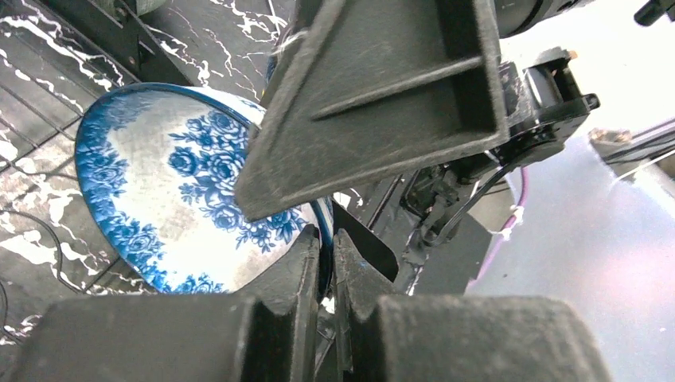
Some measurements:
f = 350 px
Find the depth of point (246,267). Say it as you would aloud.
seventeen centimetres
Is it the case that point (288,164) lies farther from the camera than point (544,162)? Return a boolean.
false
Which lies at the greater depth: point (442,349) or point (333,115)?
point (333,115)
Let me know whether point (174,198) is farther from the camera than 20 centimetres. Return a boolean.
false
Under 5.3 centimetres from the camera, point (384,154)? Return a boolean.
false
